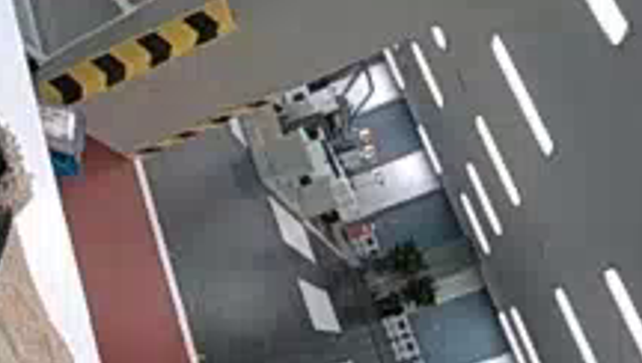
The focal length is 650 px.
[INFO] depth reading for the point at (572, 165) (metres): 6.0
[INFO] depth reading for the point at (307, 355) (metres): 5.7
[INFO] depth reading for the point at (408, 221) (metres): 14.0
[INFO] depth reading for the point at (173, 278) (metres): 3.1
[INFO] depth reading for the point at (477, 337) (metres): 13.8
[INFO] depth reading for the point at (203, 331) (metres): 3.2
